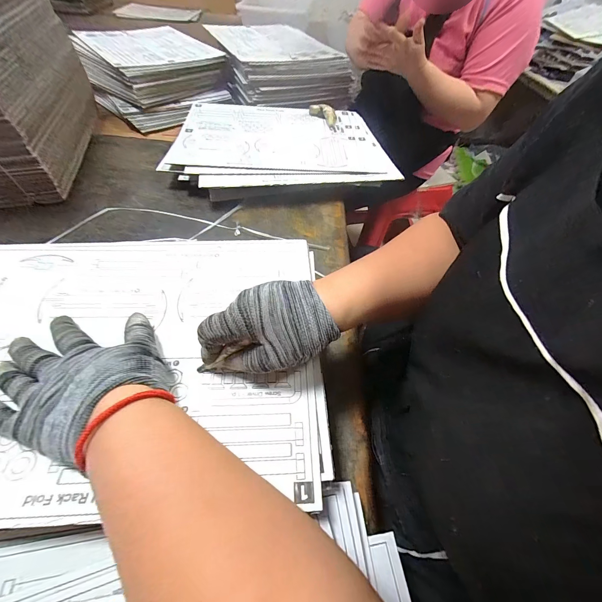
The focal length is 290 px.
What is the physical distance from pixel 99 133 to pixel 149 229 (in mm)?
378

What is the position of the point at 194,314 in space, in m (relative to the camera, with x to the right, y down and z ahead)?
(-0.115, 0.015, 0.312)

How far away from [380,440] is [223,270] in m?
0.27

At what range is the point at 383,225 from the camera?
44.89 inches

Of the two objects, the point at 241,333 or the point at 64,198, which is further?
the point at 64,198

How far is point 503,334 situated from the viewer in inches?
6.89

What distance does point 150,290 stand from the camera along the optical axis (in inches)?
12.92

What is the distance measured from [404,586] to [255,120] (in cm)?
80.2

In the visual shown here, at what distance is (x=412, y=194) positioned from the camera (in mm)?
1045

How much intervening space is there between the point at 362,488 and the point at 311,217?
1.410 feet

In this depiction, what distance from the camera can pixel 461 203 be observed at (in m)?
0.29

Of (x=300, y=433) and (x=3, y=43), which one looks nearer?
(x=300, y=433)

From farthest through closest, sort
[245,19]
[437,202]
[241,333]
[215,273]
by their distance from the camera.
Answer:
[245,19] → [437,202] → [215,273] → [241,333]

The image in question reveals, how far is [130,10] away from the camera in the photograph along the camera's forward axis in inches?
55.42

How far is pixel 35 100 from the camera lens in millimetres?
475

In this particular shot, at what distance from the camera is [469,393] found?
0.21 meters

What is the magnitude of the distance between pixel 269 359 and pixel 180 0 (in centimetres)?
270.3

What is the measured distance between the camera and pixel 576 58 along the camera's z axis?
122.2 centimetres

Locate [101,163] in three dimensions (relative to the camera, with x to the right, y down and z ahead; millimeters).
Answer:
(-413, -285, 601)

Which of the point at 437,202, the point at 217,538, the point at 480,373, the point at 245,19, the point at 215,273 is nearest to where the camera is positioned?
the point at 217,538

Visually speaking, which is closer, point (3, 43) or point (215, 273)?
point (215, 273)

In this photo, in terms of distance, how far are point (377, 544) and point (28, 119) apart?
714mm

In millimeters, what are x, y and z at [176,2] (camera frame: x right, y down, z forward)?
(-840, -2011, 1955)
